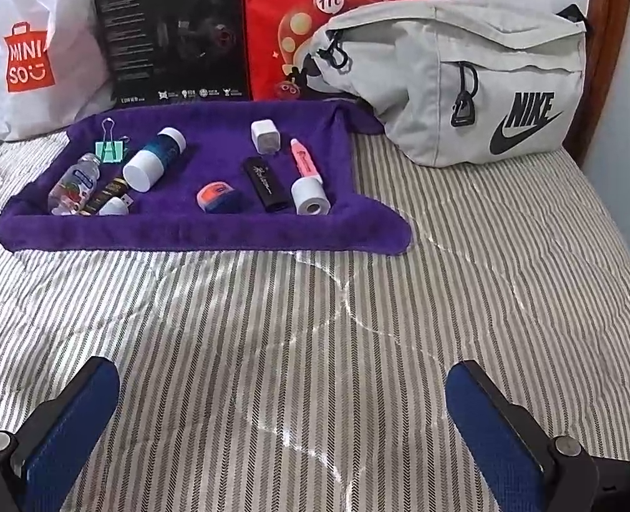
Do you think pixel (373, 250) or the bed seen at (276, 325) is closer to the camera?
the bed seen at (276, 325)
From this vantage point, how far off is pixel (307, 421)?
8.9 inches
Camera distance of pixel (497, 90)?
13.5 inches
From this vantage point, how far off is pixel (82, 254)?
12.4 inches
How far apart, point to point, are pixel (62, 273) and pixel (82, 254)?
1.1 inches
I'd like the distance from the camera to pixel (294, 197).
13.1 inches
Based on this photo, what's the distance between the bed seen at (276, 325) and pixel (497, 90)?
12.7 inches
i need the depth for pixel (443, 171)
16.1 inches
